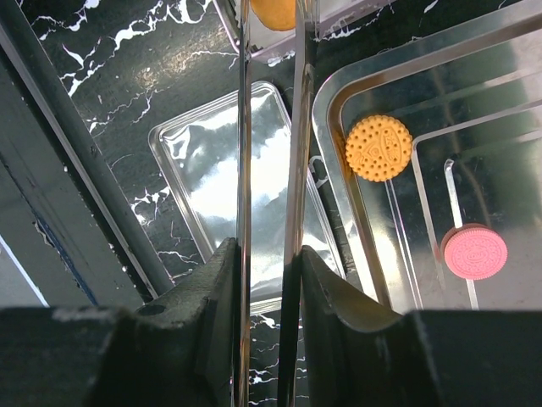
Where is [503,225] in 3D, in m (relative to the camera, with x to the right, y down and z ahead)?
(0.180, 0.015, 0.257)

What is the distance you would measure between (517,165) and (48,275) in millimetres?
456

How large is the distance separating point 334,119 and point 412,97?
5.8 centimetres

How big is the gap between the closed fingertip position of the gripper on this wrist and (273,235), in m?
0.147

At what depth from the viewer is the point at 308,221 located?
0.933ft

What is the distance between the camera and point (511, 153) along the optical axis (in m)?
0.239

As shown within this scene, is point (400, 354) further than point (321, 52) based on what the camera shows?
No

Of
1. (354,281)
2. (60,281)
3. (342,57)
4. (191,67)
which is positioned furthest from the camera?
(60,281)

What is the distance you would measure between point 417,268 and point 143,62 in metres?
0.286

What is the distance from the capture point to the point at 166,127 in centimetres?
28.2

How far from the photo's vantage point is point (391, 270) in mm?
287

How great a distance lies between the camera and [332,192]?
0.274 metres

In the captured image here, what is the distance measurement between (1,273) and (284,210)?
34.1 centimetres

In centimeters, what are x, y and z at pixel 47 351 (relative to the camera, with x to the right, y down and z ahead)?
(-2.2, 1.4, 3.1)

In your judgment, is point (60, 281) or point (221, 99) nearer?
point (221, 99)

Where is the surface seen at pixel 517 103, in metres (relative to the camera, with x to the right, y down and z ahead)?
(0.170, -0.072, 0.228)

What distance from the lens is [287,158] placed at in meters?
0.270

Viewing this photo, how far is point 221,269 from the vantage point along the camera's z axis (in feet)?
0.355

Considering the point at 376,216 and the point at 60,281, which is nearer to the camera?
the point at 376,216

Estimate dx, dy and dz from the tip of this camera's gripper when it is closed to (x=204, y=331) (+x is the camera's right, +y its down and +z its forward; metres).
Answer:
(-0.012, 0.004, -0.086)

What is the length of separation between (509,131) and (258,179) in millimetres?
190

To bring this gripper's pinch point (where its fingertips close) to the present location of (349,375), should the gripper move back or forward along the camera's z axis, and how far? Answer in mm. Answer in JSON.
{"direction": "back", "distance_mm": 94}

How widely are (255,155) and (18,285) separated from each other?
325mm

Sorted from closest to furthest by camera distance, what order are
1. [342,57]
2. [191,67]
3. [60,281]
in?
[342,57] → [191,67] → [60,281]

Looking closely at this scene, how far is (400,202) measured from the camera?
266 mm

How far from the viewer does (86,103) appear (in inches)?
11.41

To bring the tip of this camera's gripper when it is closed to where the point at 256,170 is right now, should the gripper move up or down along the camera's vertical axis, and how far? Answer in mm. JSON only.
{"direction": "up", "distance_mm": 50}
